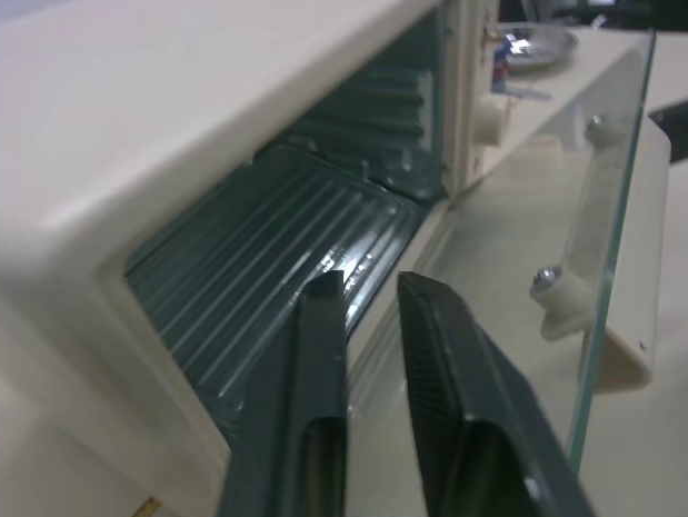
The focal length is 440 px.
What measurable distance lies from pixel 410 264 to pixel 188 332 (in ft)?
0.48

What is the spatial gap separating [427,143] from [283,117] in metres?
0.20

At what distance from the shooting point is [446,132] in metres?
0.29

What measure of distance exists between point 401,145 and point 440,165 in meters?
0.03

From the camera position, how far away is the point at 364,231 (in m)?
0.32

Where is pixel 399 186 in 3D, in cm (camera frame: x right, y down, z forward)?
(4.3, -5.6, 33.7)

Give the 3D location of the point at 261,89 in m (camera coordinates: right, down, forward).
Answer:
(-0.021, -0.044, 0.112)

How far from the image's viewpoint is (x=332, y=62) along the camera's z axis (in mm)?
132

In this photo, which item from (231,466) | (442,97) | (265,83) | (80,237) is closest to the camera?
(231,466)

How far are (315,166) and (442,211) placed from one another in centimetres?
11.0

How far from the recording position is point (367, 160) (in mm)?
342

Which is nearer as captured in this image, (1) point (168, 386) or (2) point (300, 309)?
(2) point (300, 309)

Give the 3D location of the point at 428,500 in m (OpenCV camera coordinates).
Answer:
(0.014, 0.041, 0.073)

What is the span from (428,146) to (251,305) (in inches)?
6.35

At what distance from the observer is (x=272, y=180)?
346mm

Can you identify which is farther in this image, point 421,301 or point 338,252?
point 338,252

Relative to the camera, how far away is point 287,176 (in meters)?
0.35

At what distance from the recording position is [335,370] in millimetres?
64

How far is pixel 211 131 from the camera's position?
101 millimetres

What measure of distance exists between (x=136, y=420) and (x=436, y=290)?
0.317 feet

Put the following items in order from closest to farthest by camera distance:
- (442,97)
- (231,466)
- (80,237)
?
(231,466)
(80,237)
(442,97)

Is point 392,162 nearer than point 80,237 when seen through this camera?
No

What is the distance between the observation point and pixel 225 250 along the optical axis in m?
0.30
